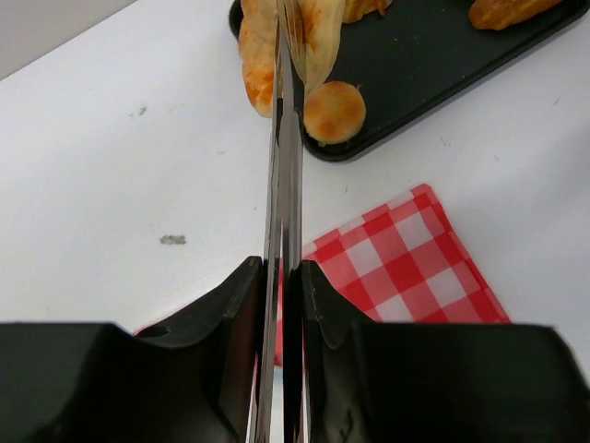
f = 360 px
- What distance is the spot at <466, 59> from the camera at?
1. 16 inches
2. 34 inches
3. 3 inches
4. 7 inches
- 1
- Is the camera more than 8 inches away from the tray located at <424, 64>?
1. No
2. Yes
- 2
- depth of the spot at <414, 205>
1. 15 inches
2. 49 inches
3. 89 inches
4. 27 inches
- 1
